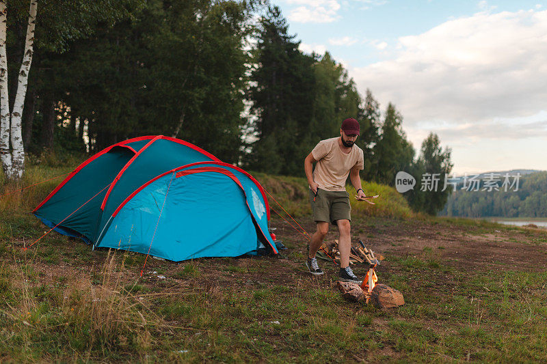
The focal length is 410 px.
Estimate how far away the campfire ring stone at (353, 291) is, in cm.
456.2
